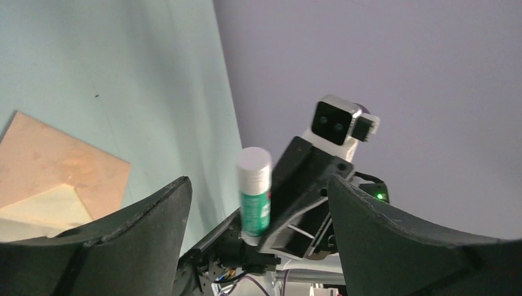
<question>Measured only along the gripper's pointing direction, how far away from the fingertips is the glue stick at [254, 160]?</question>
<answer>0.9 cm</answer>
